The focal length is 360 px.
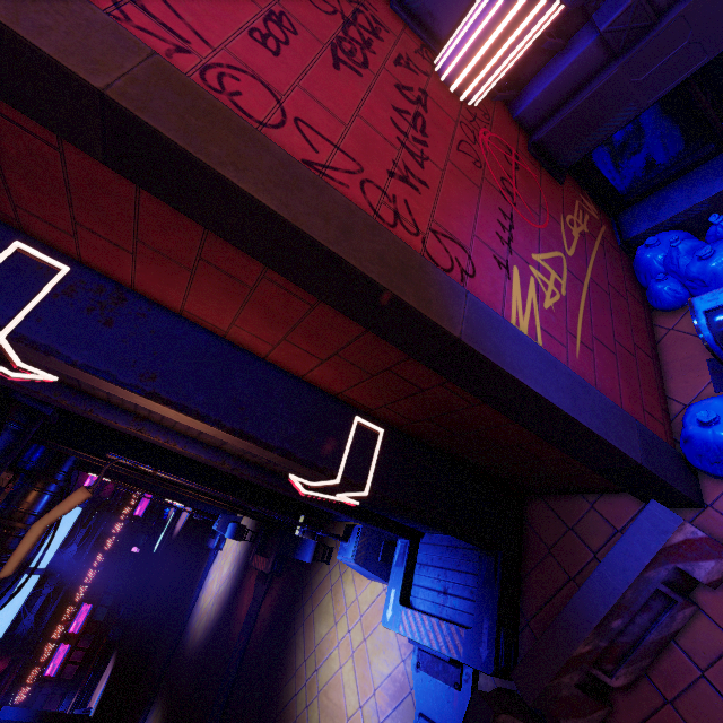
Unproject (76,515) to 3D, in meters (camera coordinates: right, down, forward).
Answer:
(-23.56, 12.74, 29.86)

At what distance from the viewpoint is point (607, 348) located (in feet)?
14.3

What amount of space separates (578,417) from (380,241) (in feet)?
7.68

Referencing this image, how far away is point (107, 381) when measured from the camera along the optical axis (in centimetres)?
338

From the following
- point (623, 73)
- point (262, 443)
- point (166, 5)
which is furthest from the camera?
point (623, 73)

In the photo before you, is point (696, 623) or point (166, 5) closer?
point (166, 5)

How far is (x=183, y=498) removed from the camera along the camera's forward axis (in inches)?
717

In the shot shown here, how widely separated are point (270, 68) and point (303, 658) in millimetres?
11047

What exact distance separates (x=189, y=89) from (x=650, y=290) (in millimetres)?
6238

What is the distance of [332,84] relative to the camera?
3117mm

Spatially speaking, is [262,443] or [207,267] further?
[262,443]

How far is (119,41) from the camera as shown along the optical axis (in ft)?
6.38

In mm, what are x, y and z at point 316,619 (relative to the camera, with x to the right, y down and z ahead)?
(-1102, 6376, 8930)

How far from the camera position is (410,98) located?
3.76 m

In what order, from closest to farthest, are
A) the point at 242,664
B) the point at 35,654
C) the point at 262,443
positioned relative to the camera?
the point at 262,443, the point at 242,664, the point at 35,654

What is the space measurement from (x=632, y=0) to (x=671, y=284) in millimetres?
3388

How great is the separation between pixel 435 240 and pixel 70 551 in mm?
39144

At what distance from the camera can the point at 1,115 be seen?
2.33 m

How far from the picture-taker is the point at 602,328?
4.48m

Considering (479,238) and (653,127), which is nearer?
(479,238)

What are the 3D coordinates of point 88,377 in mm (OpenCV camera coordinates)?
(-2588, 155, 3430)

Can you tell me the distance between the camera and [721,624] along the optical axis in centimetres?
350

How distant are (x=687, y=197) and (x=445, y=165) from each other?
13.8ft
